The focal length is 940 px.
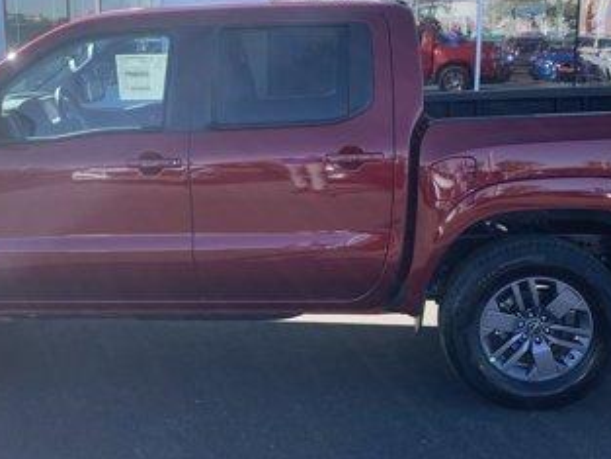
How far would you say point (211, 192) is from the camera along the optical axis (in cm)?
455

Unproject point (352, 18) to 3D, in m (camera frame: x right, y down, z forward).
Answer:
(0.22, -1.03, 4.67)

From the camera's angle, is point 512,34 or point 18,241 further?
point 512,34

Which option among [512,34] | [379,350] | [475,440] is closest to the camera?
[475,440]

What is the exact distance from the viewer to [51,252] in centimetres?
462

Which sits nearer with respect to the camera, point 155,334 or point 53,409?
point 53,409

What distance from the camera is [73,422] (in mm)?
4491

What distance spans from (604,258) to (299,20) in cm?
200

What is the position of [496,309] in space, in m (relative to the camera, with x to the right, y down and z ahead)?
(0.93, 0.39, 4.72)

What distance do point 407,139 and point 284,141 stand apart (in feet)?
1.91

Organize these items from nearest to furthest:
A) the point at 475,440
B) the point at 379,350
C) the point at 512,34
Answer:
the point at 475,440
the point at 379,350
the point at 512,34

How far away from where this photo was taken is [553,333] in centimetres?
473

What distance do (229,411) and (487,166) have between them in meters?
1.72

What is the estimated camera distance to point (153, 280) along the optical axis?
4.68m

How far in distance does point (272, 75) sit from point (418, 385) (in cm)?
180

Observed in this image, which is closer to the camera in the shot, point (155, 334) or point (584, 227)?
point (584, 227)

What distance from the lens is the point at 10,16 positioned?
15279 millimetres

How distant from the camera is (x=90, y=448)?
421 centimetres

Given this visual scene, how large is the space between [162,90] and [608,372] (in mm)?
2587

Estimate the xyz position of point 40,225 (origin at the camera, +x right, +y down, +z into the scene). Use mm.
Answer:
(-1317, -19, 4590)

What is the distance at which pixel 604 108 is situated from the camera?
576 centimetres

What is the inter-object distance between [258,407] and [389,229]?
1.11 m

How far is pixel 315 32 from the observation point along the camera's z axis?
468 centimetres
